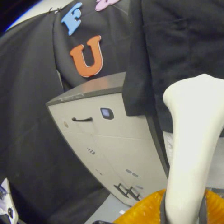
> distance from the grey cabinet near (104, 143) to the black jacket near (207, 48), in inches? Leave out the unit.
18.1
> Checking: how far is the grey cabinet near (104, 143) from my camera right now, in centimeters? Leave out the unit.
52.5
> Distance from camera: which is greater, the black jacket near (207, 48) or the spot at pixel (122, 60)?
spot at pixel (122, 60)
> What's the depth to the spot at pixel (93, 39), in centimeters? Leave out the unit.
89.4
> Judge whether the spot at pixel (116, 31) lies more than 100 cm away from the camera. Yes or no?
No
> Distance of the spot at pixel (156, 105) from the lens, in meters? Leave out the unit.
0.280
